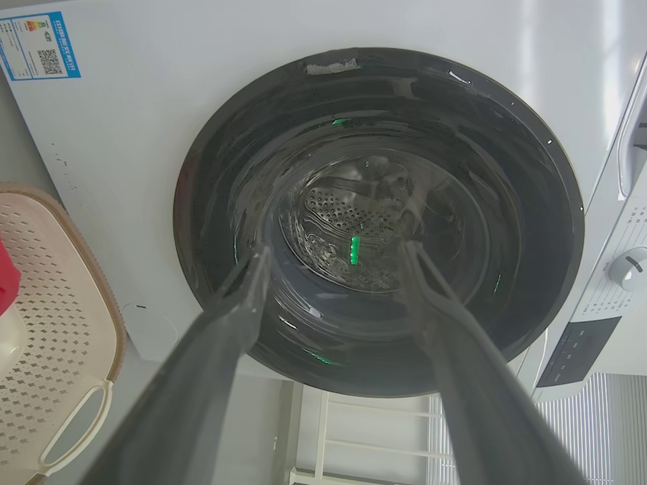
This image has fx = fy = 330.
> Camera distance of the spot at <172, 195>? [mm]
458
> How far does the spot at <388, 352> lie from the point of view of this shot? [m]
0.507
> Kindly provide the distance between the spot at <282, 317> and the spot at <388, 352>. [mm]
171
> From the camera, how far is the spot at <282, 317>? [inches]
20.1
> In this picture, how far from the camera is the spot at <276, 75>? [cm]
33.0
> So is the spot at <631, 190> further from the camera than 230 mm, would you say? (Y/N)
Y
